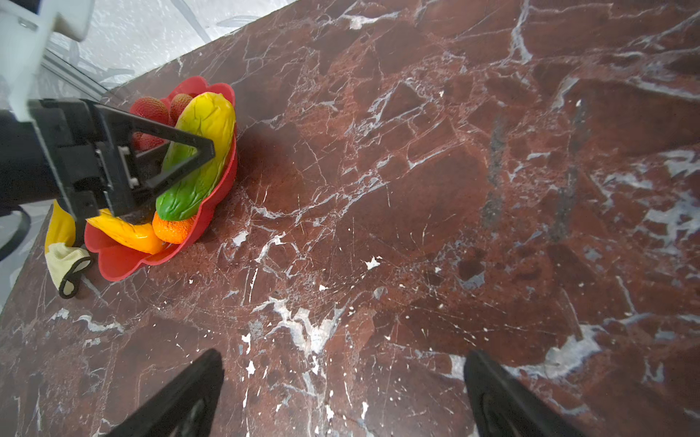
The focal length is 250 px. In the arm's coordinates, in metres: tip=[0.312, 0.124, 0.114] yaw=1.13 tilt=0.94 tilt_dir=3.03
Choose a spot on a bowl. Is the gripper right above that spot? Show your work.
Bowl: pixel (120, 260)
Going straight down, the gripper lands at: (396, 345)
Error right in the picture ≈ -0.299 m
Error up in the picture ≈ 0.082 m
Picture right, in the arm's axes = (cos(yaw), sin(yaw)) = (cos(1.13), sin(1.13)) = (0.427, 0.904)
Picture up, in the arm's axes = (-sin(yaw), cos(yaw)) = (-0.904, 0.427)
Move = error right × picture right + error up × picture up = -0.299 × (0.427, 0.904) + 0.082 × (-0.904, 0.427) = (-0.202, -0.235) m
New position = tip + move = (0.312, 0.124) + (-0.202, -0.235) = (0.110, -0.111) m
Distance to move = √((-0.202)² + (-0.235)²) = 0.310 m
Lined up (within 0.02 m)? 0.310 ≥ 0.02, so no
